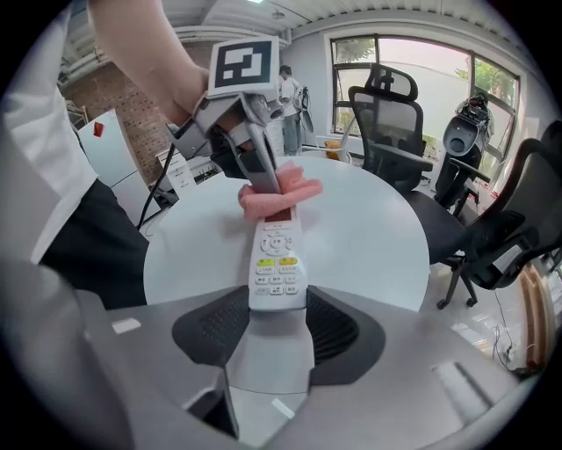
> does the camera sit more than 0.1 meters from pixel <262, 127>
yes
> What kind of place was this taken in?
An office-like room
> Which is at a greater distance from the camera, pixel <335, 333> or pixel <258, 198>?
Pixel <258, 198> is deeper.
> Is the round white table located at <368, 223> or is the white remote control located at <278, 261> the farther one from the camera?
The more distant is the round white table.
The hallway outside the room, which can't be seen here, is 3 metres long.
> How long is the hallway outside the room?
3 metres
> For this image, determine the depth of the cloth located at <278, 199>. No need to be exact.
About 0.16 meters from the camera.
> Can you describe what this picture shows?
A gripper holds a white remote control over a round white table while another hand-held gripper presses a pink cloth against it, with office chairs and windows behind.
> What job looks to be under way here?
Wiping a remote control
